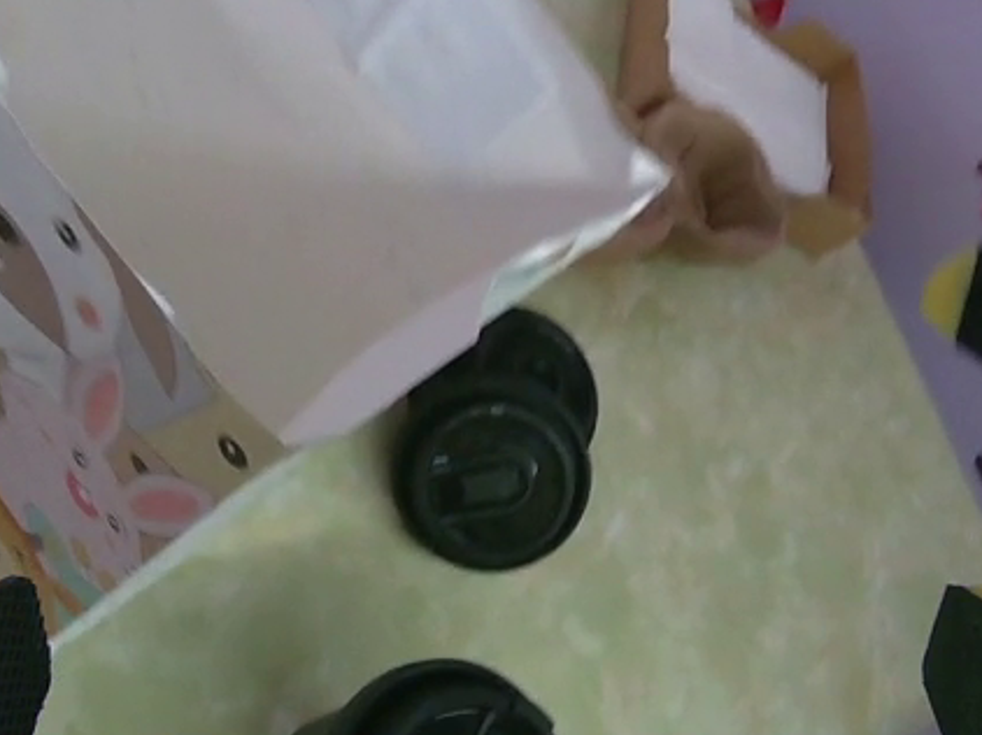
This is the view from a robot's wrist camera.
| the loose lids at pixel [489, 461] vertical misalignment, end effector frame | 18.8 centimetres down |
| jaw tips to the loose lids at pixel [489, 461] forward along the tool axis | 24.1 centimetres |
